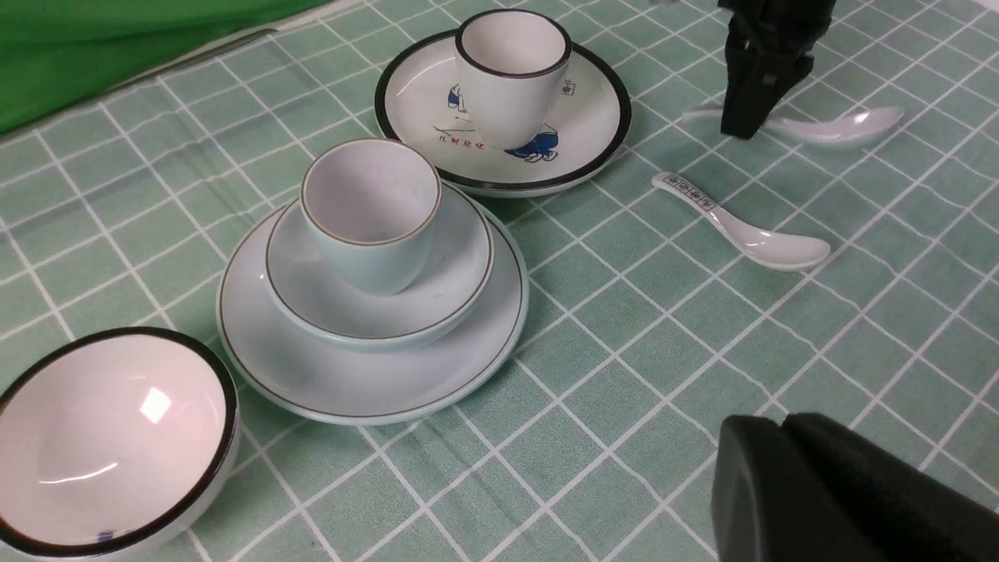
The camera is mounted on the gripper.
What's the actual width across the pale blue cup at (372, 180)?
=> 0.069 meters
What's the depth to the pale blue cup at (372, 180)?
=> 0.397 meters
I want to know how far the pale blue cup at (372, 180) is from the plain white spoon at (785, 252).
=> 0.265 meters
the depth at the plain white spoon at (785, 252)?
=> 0.457 meters
